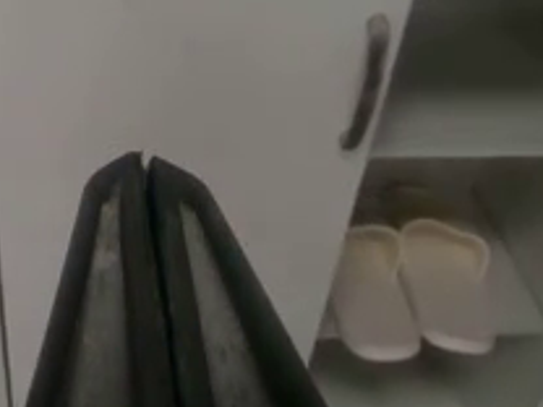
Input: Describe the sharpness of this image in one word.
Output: Blurry
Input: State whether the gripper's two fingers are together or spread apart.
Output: Together at the tips
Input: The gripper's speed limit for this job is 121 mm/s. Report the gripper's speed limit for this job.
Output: The gripper's speed limit is 121 mm/s.
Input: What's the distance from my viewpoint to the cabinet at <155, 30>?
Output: ~43.2 centimeters
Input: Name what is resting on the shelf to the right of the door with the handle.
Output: A pair of pale slippers
